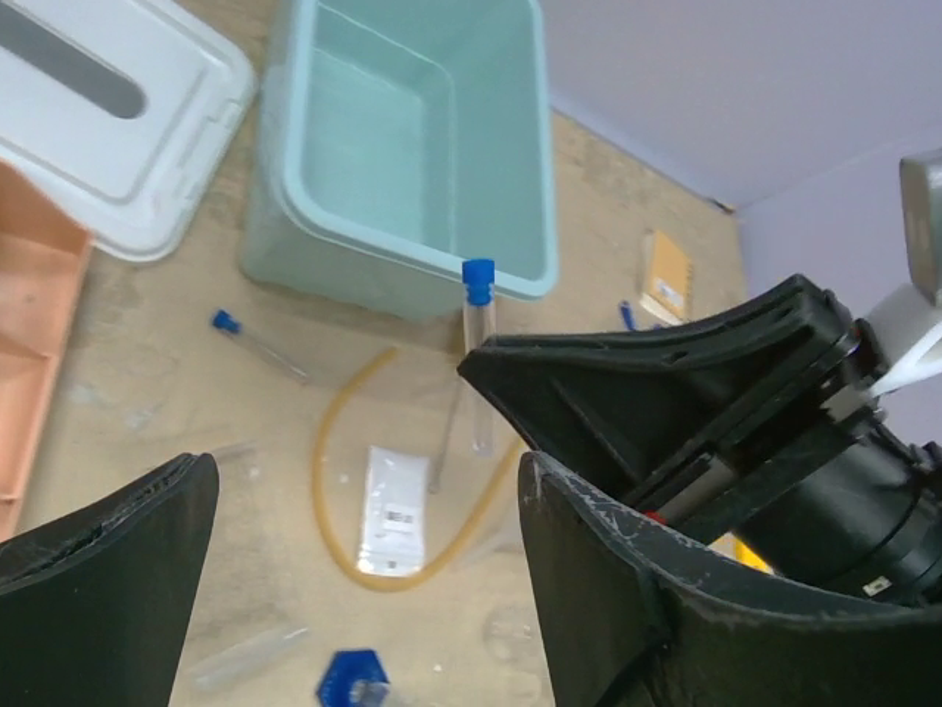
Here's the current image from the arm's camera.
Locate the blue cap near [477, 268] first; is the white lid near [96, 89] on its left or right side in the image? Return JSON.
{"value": "left"}
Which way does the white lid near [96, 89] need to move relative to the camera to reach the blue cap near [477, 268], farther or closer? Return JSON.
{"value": "closer"}
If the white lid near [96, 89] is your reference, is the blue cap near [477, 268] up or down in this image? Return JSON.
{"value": "down"}
